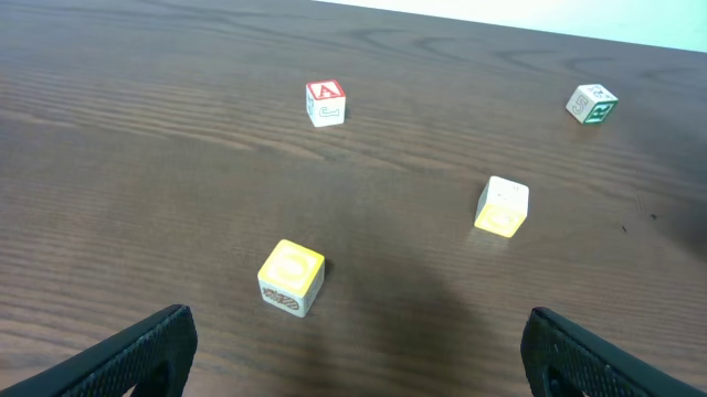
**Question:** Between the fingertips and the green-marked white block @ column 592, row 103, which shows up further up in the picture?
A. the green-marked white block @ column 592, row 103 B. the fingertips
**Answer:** A.

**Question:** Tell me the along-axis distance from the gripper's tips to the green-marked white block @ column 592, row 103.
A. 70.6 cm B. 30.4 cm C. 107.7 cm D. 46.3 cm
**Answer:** B.

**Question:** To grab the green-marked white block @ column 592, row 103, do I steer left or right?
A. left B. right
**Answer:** B.

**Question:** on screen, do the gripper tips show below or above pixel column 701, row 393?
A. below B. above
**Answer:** B.

